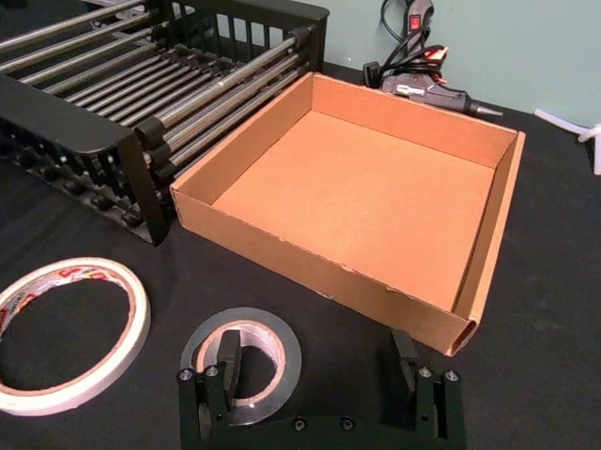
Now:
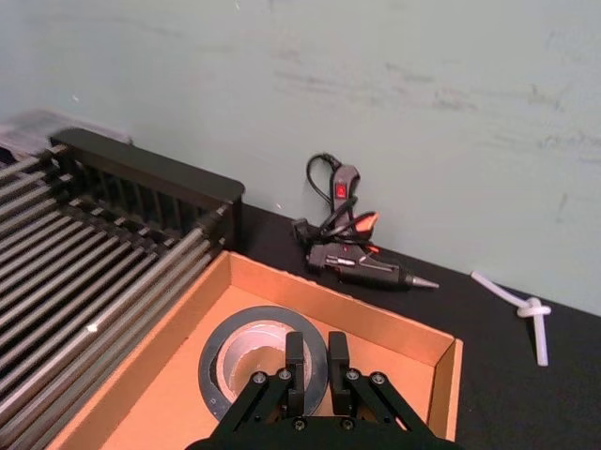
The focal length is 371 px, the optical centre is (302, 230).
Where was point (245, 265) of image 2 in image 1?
[327, 85]
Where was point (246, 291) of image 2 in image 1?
[325, 114]
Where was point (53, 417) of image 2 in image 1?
[193, 151]
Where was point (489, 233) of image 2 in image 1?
[559, 61]
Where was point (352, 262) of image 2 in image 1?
[421, 91]
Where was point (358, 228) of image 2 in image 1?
[428, 57]
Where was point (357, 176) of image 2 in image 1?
[431, 8]
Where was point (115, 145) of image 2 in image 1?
out of view
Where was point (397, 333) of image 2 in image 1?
[463, 136]
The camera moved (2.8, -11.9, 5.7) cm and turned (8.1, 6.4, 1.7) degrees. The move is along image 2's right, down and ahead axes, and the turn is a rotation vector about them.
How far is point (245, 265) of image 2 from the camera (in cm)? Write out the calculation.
Same point in image 1: (327, 85)
Lens distortion: small
Without the rotation = (327, 85) rotated by (-8.1, -6.4, -1.7) degrees = (282, 143)
Shift in y = 143 - 265 = -122 px
Pixels from centre = 143 - 230 = -87 px
Depth = (focal length × move down - pixels from centre × move ahead) / shift = (371 × (-11.9) - (-87) × 5.7) / (-122) = (-4414.9 - (-495.9)) / (-122) = -3919 / (-122) = 32.1 cm
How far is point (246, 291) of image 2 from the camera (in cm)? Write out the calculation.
Same point in image 1: (325, 114)
Lens distortion: small
Without the rotation = (325, 114) rotated by (-8.1, -6.4, -1.7) degrees = (281, 170)
Shift in y = 170 - 291 = -121 px
Pixels from centre = 170 - 230 = -60 px
Depth = (focal length × move down - pixels from centre × move ahead) / shift = (371 × (-11.9) - (-60) × 5.7) / (-121) = (-4414.9 - (-342)) / (-121) = -4072.9 / (-121) = 33.7 cm
